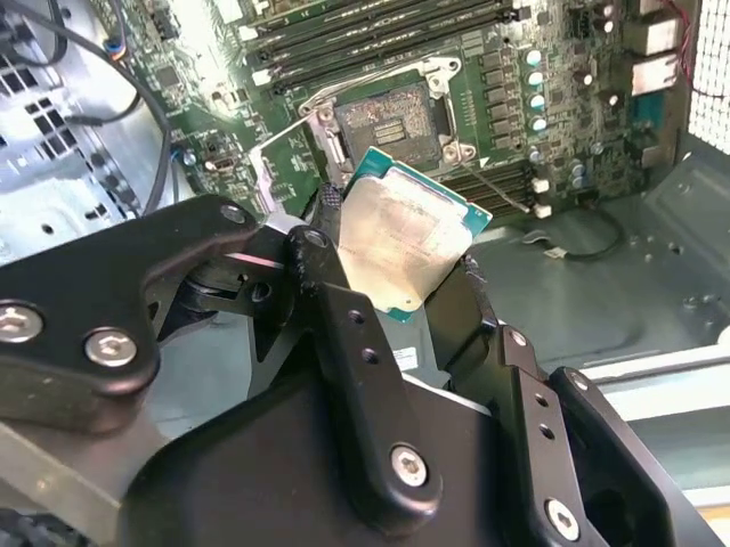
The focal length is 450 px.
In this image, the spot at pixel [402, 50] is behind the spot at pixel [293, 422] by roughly 0.195 metres.
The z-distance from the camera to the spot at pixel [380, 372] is 0.076 metres.
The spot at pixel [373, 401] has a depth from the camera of 0.069 metres.
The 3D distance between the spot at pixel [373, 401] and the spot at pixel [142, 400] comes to 0.033 metres.
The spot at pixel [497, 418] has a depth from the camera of 0.091 metres.
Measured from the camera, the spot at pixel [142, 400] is 0.063 metres away.
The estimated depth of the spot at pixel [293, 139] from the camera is 0.297 metres.
